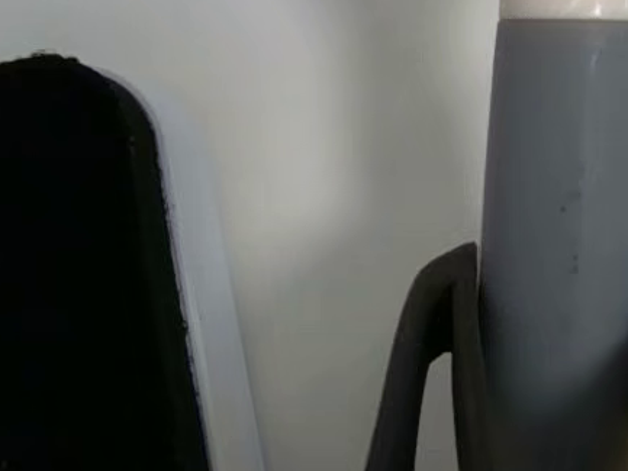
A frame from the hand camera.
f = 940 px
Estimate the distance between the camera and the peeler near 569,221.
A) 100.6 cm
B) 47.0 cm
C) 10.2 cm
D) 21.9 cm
C)
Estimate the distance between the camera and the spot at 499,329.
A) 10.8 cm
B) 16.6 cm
A)
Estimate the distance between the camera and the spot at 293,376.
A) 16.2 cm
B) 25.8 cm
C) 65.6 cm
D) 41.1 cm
A)
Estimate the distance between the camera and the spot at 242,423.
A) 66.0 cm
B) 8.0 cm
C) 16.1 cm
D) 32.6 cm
C)
